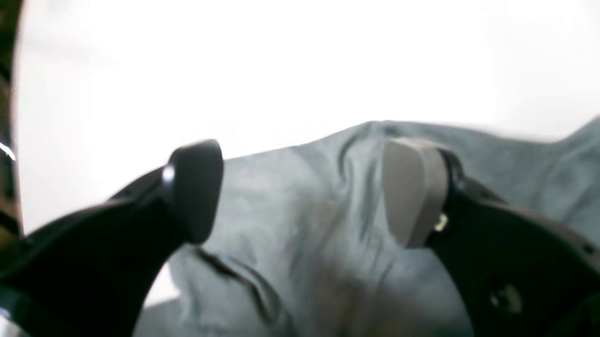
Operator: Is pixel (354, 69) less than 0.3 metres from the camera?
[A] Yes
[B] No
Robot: A
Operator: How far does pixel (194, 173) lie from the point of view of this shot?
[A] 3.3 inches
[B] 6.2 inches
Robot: A
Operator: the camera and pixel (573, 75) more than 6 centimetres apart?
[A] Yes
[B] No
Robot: A
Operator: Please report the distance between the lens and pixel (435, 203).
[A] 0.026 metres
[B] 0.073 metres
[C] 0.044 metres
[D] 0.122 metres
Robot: B
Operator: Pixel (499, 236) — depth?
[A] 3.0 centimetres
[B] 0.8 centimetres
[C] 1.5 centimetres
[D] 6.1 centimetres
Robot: D
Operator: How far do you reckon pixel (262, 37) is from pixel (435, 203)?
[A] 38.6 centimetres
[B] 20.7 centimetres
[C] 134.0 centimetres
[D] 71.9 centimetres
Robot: B
